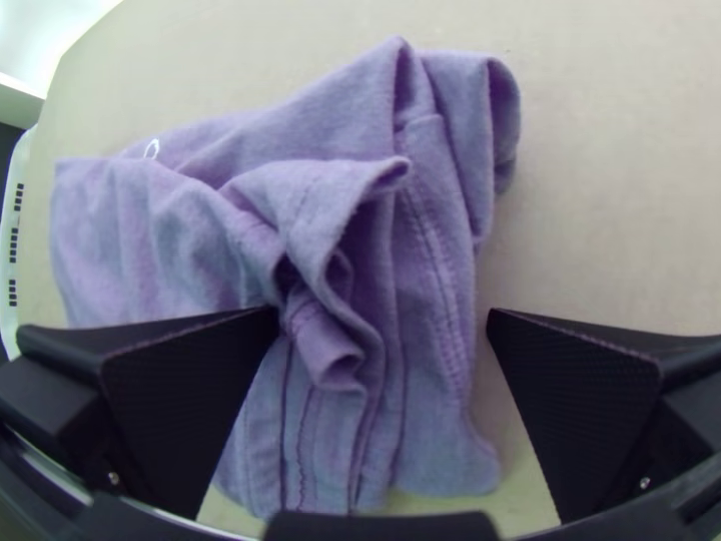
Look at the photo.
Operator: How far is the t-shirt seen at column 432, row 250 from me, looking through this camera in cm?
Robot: 8.2 centimeters.
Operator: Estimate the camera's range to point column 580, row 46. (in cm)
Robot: 9.8 centimeters.
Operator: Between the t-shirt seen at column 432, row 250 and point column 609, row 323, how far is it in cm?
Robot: 7.9 centimeters.
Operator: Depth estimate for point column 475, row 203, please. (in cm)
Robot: 8.2 centimeters.
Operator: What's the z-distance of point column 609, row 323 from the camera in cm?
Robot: 10.1 centimeters.
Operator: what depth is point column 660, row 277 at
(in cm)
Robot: 9.2 centimeters.
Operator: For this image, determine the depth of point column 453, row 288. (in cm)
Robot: 8.3 centimeters.
